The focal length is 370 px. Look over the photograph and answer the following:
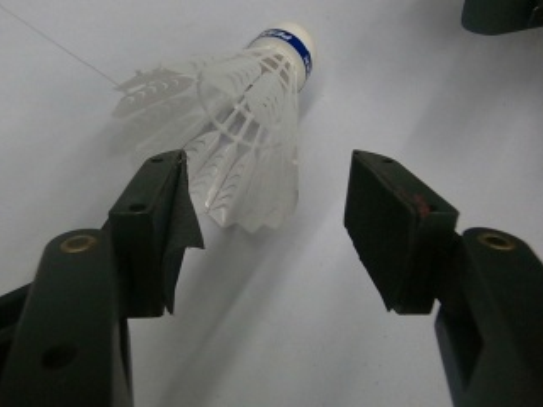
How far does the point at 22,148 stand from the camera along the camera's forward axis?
5.00 inches

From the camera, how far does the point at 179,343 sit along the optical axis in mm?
126

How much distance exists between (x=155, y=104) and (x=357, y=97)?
88mm

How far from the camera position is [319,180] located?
6.03 inches

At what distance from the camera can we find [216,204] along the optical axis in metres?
0.138

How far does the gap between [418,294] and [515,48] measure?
180mm

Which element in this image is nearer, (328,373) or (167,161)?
(167,161)

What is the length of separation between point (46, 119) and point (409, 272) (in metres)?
0.133

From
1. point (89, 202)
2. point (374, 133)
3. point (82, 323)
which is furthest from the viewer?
point (374, 133)

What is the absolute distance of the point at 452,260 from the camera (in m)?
0.080

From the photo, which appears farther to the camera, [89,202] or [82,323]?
[89,202]

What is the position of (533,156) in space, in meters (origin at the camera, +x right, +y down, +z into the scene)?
(0.128, -0.023, 0.185)

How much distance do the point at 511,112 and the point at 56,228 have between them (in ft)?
0.696

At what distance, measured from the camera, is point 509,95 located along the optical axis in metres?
0.191

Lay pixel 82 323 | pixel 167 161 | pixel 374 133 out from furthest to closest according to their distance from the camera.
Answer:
pixel 374 133 > pixel 167 161 > pixel 82 323

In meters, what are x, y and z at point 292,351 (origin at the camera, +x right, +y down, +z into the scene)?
(0.008, 0.055, 0.135)

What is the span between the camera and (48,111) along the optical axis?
132 millimetres

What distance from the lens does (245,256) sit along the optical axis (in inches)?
5.44

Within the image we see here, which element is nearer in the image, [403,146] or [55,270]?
[55,270]

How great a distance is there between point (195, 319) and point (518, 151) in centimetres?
17.0

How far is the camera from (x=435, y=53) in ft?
0.604

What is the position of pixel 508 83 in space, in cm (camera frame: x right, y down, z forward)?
(12.0, -6.1, 19.2)

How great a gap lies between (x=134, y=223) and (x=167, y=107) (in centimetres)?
7.5
